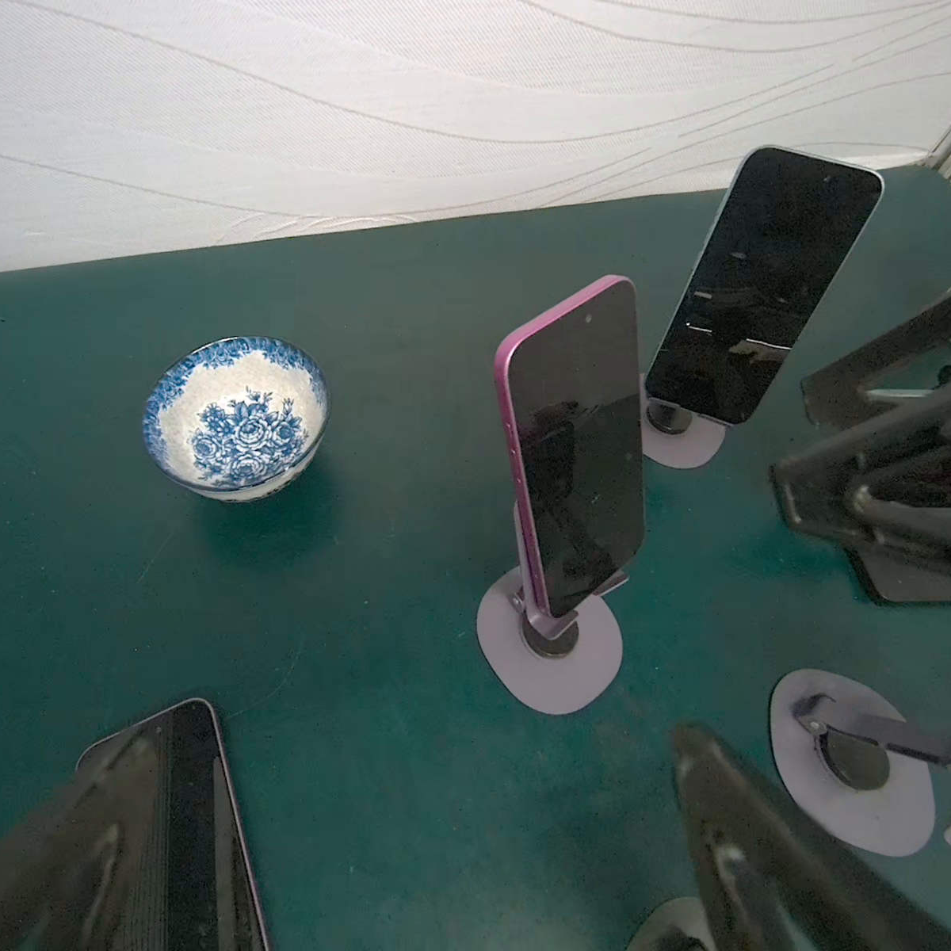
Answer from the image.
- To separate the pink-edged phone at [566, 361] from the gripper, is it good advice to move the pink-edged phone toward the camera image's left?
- no
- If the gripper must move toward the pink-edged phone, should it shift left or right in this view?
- right
